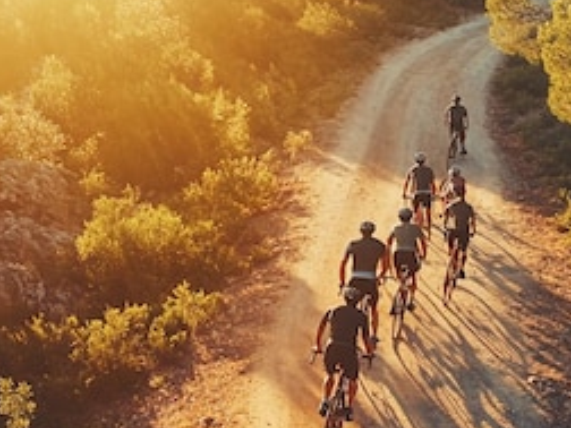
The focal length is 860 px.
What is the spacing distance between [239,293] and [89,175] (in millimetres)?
6696

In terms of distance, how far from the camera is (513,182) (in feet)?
85.0

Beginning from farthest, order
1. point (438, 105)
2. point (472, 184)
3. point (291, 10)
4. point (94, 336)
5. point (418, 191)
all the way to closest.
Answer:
1. point (291, 10)
2. point (438, 105)
3. point (472, 184)
4. point (418, 191)
5. point (94, 336)

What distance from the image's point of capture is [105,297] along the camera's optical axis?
61.0ft

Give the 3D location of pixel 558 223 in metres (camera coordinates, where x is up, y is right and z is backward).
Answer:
(-0.25, 7.42, -22.83)

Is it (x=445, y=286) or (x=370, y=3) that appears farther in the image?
(x=370, y=3)

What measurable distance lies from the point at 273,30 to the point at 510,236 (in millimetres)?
18952

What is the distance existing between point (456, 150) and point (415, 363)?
45.3ft

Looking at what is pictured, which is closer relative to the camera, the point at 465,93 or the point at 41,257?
the point at 41,257

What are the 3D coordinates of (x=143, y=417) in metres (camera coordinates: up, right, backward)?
(-3.57, -2.46, -15.03)

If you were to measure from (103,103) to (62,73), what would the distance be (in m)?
1.74

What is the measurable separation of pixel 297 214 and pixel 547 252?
260 inches

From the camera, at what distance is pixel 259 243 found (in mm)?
21610

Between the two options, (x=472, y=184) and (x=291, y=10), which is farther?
(x=291, y=10)

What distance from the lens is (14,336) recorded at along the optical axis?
53.4ft

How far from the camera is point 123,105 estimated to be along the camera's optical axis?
2643cm

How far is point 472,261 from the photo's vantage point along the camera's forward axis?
20.3 meters

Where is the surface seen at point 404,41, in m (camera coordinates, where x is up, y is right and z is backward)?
(8.39, 5.85, -41.97)

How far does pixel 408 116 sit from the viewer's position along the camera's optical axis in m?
31.7

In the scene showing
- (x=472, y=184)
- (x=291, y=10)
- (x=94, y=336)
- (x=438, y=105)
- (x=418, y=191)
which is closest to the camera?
(x=94, y=336)

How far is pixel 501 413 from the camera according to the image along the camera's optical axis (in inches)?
556

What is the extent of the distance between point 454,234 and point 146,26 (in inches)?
725

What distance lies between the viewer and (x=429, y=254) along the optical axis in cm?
2028
